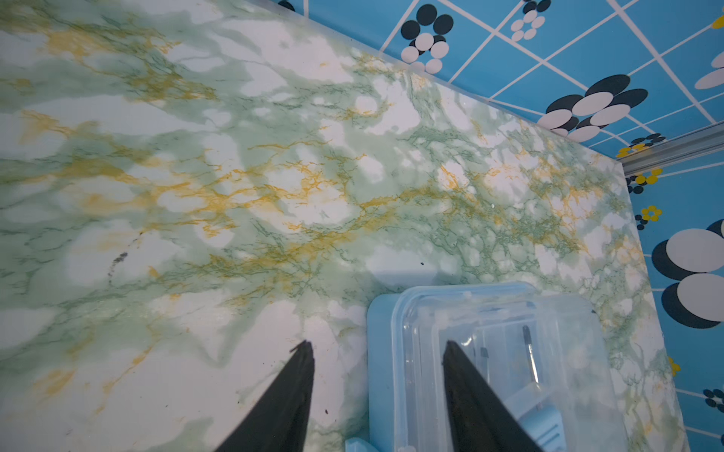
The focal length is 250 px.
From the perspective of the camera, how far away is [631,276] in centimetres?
46.1

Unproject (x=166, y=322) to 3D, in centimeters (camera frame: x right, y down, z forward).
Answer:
(-15.1, 7.5, 18.0)

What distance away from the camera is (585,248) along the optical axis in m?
0.418

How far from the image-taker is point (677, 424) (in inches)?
16.29

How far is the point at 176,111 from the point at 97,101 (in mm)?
48

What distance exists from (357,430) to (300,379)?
0.187m

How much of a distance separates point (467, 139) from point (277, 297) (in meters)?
0.301

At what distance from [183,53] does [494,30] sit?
350 mm

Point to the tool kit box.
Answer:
(489, 313)

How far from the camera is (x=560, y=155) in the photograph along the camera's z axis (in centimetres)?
45.3

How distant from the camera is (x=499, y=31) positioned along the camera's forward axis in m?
0.330

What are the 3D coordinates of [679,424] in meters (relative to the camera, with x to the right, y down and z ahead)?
(0.495, 0.336, 0.418)

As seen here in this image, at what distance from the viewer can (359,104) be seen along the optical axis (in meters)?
0.294

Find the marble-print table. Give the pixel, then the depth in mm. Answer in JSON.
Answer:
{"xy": [196, 195], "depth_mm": 205}

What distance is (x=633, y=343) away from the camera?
41.6 cm

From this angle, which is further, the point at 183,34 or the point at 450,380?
the point at 183,34

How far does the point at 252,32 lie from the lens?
0.846ft

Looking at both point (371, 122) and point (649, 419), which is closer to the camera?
point (371, 122)

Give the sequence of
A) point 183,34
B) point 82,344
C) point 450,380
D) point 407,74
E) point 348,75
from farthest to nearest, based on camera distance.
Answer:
1. point 407,74
2. point 348,75
3. point 183,34
4. point 82,344
5. point 450,380
